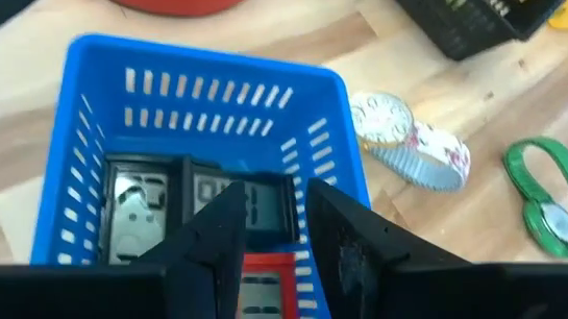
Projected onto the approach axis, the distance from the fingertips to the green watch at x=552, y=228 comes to 97 millimetres.
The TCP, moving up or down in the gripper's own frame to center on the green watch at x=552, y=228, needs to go 83 millimetres down.
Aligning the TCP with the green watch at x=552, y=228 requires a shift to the right.
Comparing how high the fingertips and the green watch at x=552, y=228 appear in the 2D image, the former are higher.
